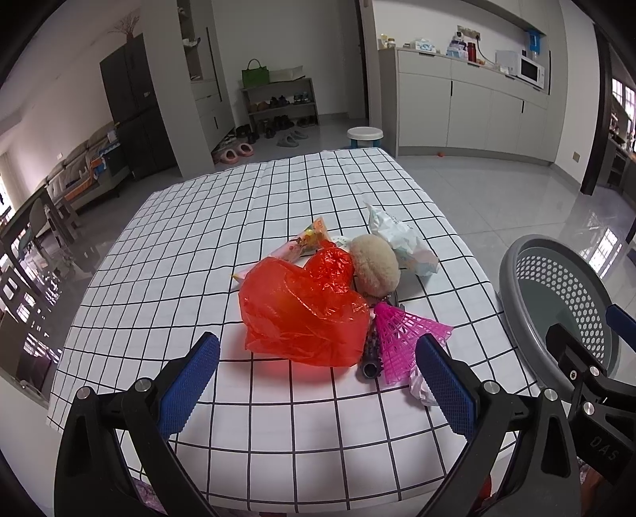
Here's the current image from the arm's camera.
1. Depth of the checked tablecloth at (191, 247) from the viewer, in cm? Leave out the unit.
37.0
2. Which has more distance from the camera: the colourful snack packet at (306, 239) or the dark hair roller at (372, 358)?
colourful snack packet
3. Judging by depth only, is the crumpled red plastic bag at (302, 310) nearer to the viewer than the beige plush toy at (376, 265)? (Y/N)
Y.
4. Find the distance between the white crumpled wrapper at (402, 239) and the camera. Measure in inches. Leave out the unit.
9.7
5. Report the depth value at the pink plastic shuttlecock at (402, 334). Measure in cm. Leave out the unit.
19.2
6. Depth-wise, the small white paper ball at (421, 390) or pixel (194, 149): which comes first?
small white paper ball at (421, 390)
